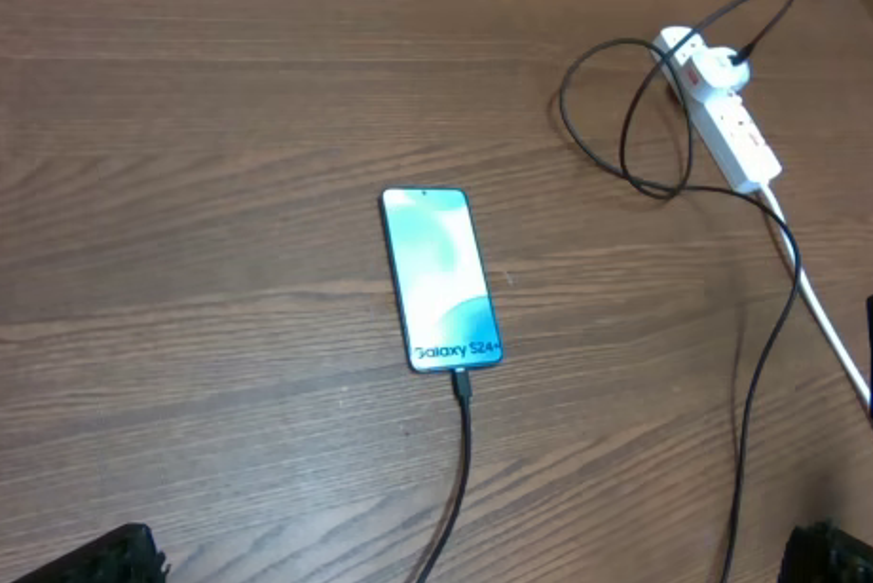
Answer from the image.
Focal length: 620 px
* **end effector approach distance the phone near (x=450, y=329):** 36.1 cm.
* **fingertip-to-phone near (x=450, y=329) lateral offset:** Left 0.9 cm.
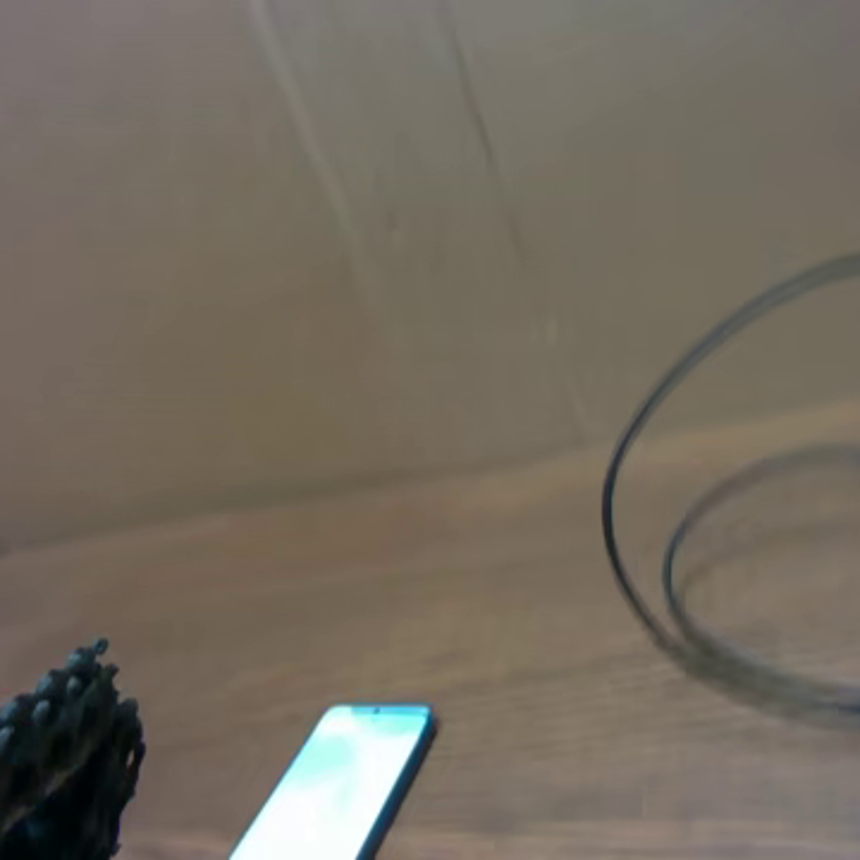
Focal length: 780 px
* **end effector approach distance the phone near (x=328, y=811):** 19.3 cm.
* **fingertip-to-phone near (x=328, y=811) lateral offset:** Left 9.8 cm.
